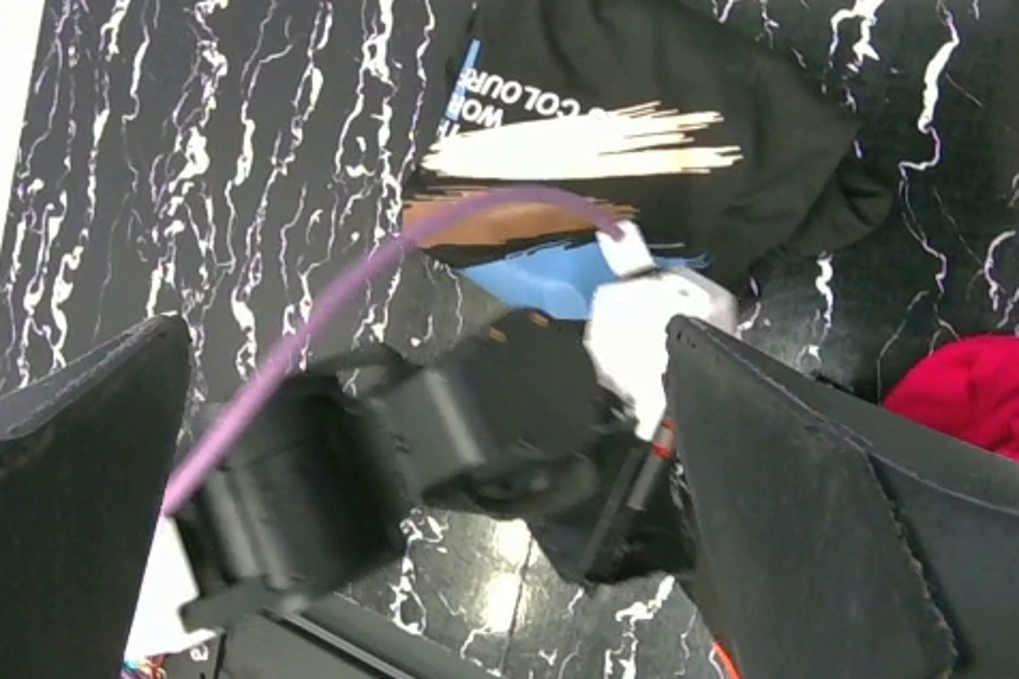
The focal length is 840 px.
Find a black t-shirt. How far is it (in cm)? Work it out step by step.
Position in the image: (600, 91)
Edge pixels: (456, 62), (882, 217)
Size in pixels = √((882 − 456)² + (217 − 62)²) = 453 px
Actual size ≈ 25.6 cm
Distance from the camera = focal length × actual size ÷ size in pixels = 840 × 25.6 ÷ 453 = 47.5 cm
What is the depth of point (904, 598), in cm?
7.3
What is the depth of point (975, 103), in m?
0.434
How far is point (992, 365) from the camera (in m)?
0.391
